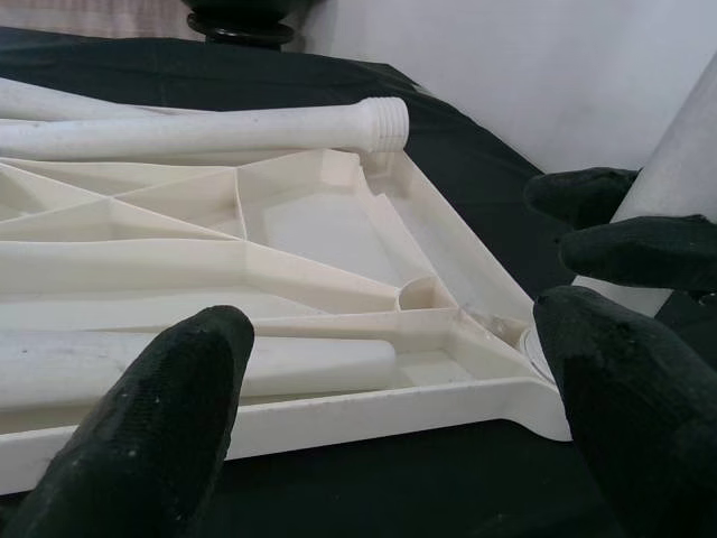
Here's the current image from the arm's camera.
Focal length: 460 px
Does the spot at (227, 312) appear closer to the camera than the spot at (124, 243) in this picture? Yes or no?
Yes

What depth would a depth sensor at the camera report for the spot at (30, 192)? Give it in cm. Just the number.
28.7

How much distance separates the camera from the spot at (646, 346)? Give it in cm. Just the number.
6.9

How far is it from the spot at (106, 265) over to the spot at (124, 243)? Give it in cm. Just the number.
1.5

Which lies at the greater depth: the spot at (106, 265) or the spot at (580, 399)?
spot at (106, 265)

What is the distance between the camera and the spot at (199, 194)? Give it in cm. Just the number.
32.1

Report the point-to-point distance between the spot at (199, 194) and the spot at (580, 399). Give it in cm. Just the number.
29.6

